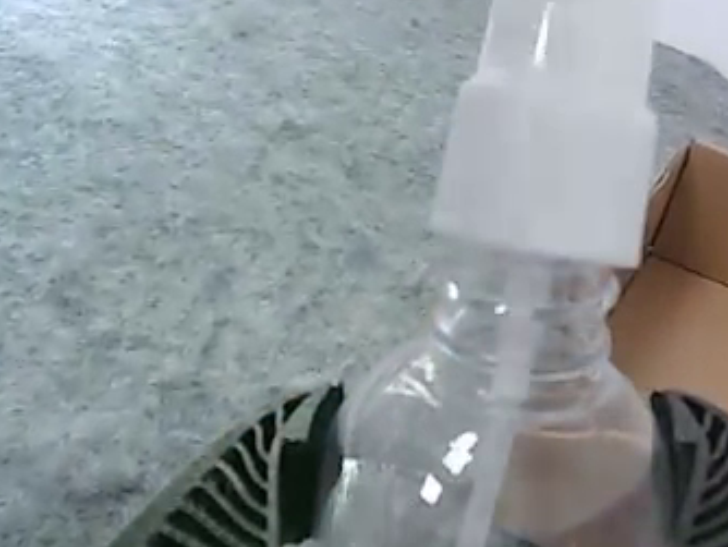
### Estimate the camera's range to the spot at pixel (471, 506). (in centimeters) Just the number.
11.4

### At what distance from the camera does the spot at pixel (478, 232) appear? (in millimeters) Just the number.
111

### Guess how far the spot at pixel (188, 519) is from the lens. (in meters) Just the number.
0.103

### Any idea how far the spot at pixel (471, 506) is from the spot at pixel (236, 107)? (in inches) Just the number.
12.0

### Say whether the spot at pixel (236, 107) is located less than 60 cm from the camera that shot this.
yes

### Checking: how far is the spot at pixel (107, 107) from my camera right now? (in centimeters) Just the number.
38.2

